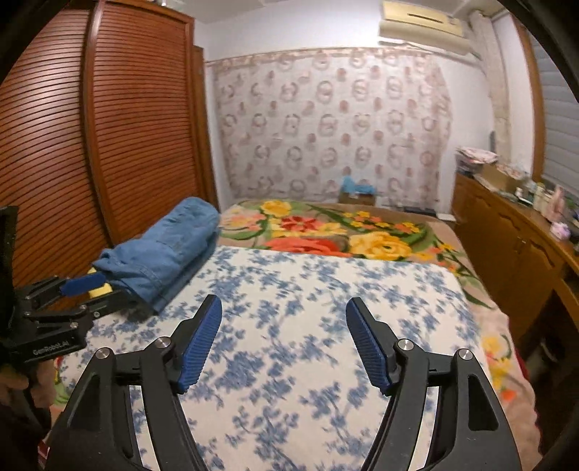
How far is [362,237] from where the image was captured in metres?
1.069

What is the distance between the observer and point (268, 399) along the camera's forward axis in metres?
0.206

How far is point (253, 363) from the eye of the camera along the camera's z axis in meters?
0.251

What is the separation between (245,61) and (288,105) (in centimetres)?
66.1

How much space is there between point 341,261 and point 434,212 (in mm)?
1915

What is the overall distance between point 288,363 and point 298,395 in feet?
0.154

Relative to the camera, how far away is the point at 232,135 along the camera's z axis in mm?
2044

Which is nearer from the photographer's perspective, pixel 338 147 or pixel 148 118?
pixel 148 118

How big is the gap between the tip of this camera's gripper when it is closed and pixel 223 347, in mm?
201

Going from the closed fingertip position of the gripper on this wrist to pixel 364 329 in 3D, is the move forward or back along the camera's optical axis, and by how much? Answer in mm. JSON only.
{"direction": "back", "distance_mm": 42}

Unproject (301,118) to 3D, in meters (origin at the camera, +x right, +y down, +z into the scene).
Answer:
(0.166, -1.103, 1.816)

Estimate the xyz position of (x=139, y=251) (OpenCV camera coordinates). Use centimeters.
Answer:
(-26.9, 2.2, 35.6)

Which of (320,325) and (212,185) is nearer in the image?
(320,325)

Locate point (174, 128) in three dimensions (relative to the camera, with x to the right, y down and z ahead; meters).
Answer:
(-0.590, -0.609, 1.002)

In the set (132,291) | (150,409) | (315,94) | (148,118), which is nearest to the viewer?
(150,409)

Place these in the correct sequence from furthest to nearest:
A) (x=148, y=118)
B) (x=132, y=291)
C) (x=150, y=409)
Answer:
(x=148, y=118)
(x=132, y=291)
(x=150, y=409)

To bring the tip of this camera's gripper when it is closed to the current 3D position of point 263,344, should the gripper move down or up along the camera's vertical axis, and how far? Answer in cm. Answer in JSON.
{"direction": "down", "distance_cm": 10.5}

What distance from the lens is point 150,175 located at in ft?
2.982

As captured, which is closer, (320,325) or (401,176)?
(320,325)

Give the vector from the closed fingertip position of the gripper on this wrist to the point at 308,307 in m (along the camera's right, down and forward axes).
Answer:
(0.039, 0.069, 0.210)

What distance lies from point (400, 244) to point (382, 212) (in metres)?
0.413

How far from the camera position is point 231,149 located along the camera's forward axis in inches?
83.67

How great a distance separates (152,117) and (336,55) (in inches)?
63.95

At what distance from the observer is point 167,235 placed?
0.409 meters

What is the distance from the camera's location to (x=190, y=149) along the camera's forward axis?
3.830 ft

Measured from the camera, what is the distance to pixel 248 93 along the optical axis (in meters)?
1.797

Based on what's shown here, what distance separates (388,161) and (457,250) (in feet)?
3.837
